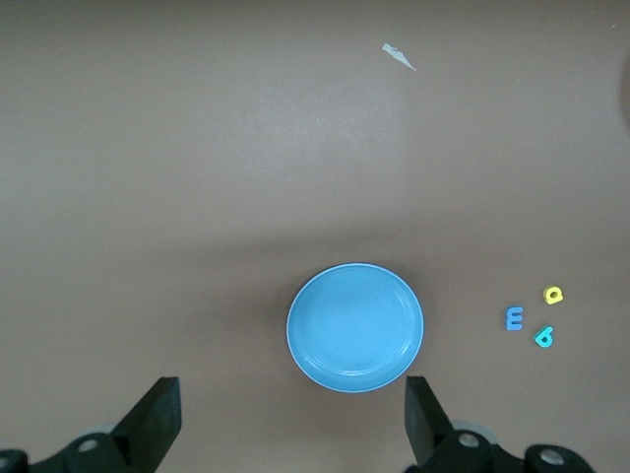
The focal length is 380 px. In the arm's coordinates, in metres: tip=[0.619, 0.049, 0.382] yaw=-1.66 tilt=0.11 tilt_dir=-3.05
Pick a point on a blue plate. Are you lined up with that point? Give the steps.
Blue plate: pixel (355, 315)
Going straight down, the gripper lands at: (305, 230)
Gap right in the image ≈ 0.072 m
Gap up in the image ≈ -0.128 m
Image right, in the arm's axes = (cos(yaw), sin(yaw)) = (cos(-1.66), sin(-1.66)) = (-0.089, -0.996)
Image up, in the arm's axes = (-sin(yaw), cos(yaw)) = (0.996, -0.089)
Move = gap right × image right + gap up × image up = 0.072 × (-0.089, -0.996) + (-0.128) × (0.996, -0.089) = (-0.134, -0.060) m
Goal = tip + move = (0.619, 0.049) + (-0.134, -0.060) = (0.485, -0.011) m
Length of the move = √((-0.134)² + (-0.060)²) = 0.147 m
Lined up (within 0.02 m)? 0.147 ≥ 0.02, so no
